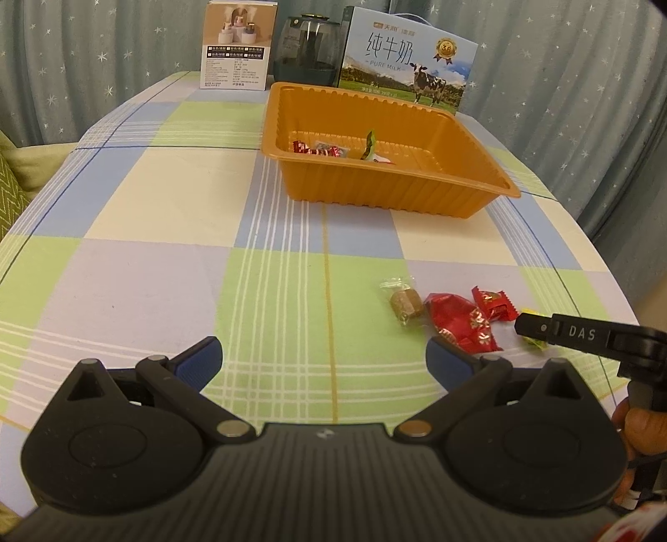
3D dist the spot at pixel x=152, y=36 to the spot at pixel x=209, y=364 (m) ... 0.91
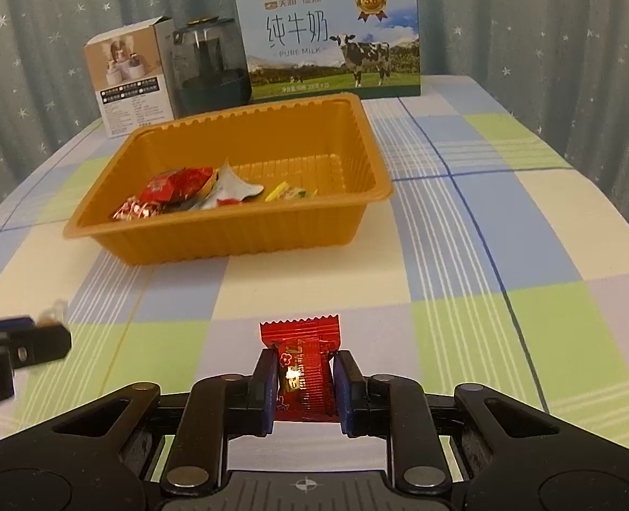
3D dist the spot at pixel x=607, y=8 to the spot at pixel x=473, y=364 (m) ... 1.01
